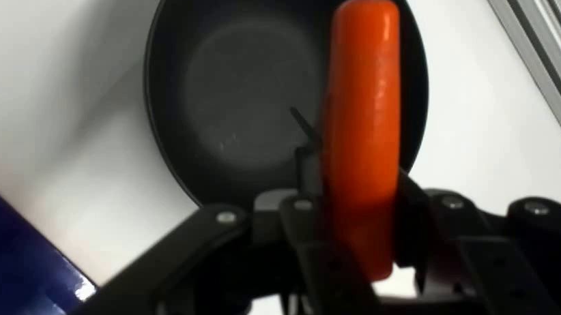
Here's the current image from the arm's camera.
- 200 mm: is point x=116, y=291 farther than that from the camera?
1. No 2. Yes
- 1.
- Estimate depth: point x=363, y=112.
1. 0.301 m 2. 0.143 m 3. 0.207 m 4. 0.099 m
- 2.
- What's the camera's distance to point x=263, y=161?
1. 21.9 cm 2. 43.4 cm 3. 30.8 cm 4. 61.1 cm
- 3.
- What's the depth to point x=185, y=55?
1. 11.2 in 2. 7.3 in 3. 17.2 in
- 1.
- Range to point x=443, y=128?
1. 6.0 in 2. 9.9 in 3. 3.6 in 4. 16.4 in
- 4.
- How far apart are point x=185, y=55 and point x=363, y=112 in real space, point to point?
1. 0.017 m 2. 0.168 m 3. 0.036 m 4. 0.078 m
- 2.
